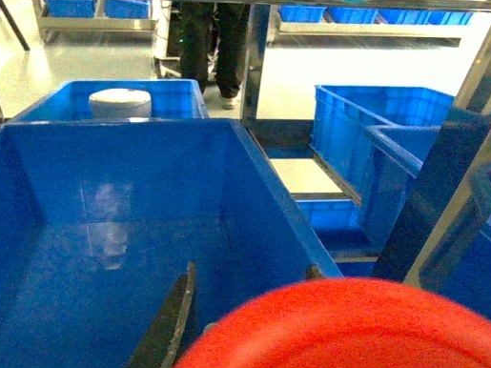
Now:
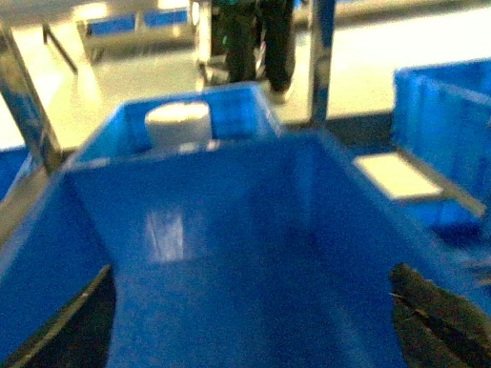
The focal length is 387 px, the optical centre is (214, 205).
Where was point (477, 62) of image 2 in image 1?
[384, 87]
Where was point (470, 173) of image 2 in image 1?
[360, 175]
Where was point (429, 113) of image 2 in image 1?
[337, 124]
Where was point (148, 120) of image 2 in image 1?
[92, 99]
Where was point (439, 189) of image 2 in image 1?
[340, 190]
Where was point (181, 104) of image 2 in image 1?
[125, 89]
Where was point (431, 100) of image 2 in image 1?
[339, 112]
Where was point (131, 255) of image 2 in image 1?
[59, 211]
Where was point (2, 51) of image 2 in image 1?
out of view
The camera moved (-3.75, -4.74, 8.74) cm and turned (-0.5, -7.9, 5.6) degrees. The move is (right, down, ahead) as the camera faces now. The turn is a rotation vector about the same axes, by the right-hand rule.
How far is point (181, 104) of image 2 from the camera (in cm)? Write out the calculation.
Same point in image 1: (125, 89)
Lens distortion: small
With the camera's turn undone = (125, 89) rotated by (0.5, 7.9, -5.6) degrees = (169, 95)
Disparity in x = 169 − 181 = -12 px
Pixels from centre = 169 − 214 = -45 px
Depth = (focal length × move right − pixels from centre × move ahead) ÷ disparity = (387 × (-3.75) − (-45) × 8.74) ÷ (-12) = (-1451.25 − (-393.3)) ÷ (-12) = -1057.95 ÷ (-12) = 88.2 cm
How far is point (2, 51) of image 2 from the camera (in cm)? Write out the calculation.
Same point in image 1: out of view, so can't triangulate
Estimated depth ≈ 75.8 cm
